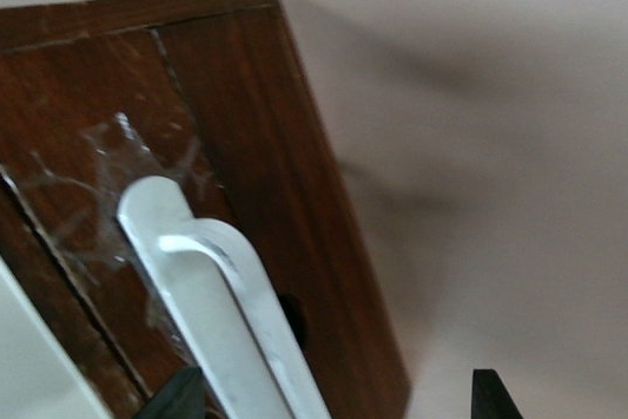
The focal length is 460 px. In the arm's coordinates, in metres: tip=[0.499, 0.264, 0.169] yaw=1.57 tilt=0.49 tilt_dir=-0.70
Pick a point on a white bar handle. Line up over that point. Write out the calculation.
White bar handle: at (224, 294)
Going straight down, the gripper lands at: (432, 156)
Offset right in the image ≈ -0.061 m
Offset up in the image ≈ -0.006 m
Image right, in the arm's axes = (cos(yaw), sin(yaw)) = (cos(1.57), sin(1.57)) = (0.001, 1.000)
Image up, in the arm's axes = (-sin(yaw), cos(yaw)) = (-1.000, 0.001)
Move = offset right * image right + offset up * image up = -0.061 * (0.001, 1.000) + (-0.006) * (-1.000, 0.001) = (0.006, -0.061) m
Target = tip + move = (0.499, 0.264) + (0.006, -0.061) = (0.505, 0.203) m
Length of the move = sqrt(0.006^2 + (-0.061)^2) = 0.061 m
Already lined up (within 0.02 m)? 0.061 >= 0.02, so no
